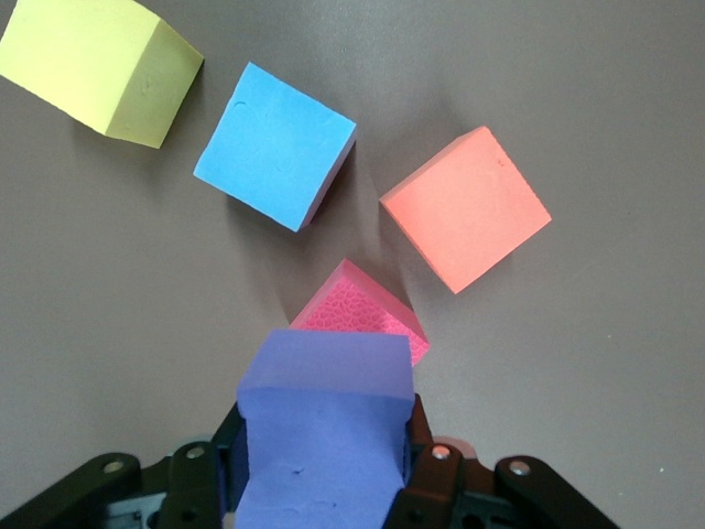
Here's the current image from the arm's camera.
**Estimate how far the surface at (247, 84) lies from the surface at (30, 406) in the physical scene. Answer in a sentence.**
The estimated distance from the surface at (247, 84) to the surface at (30, 406) is 269 millimeters.

**Would the surface at (30, 406) be farther from the viewpoint than the surface at (577, 511)?**
yes

**Between the surface at (247, 84) and the surface at (219, 374), which is further from where the shot was taken? Answer in a sentence.**
Of the surface at (219, 374) and the surface at (247, 84), the one with the larger depth is the surface at (219, 374).

**Which lies at the greater depth: the surface at (389, 67) or the surface at (476, 425)? Answer in a sentence.**
Of the surface at (389, 67) and the surface at (476, 425), the one sitting further away is the surface at (476, 425).

**what depth is the surface at (646, 255) at
Answer in a sentence.**
In this image, the depth of the surface at (646, 255) is roughly 277 millimeters.

**How much distance lies between the surface at (476, 425) and the surface at (389, 67), point to point? Answer in a sentence.**
The distance separating the surface at (476, 425) and the surface at (389, 67) is roughly 244 millimeters.

**How far is it from the surface at (577, 511) over to the surface at (646, 255)? Answer in a sentence.**
distance from the surface at (577, 511) to the surface at (646, 255) is roughly 242 millimeters

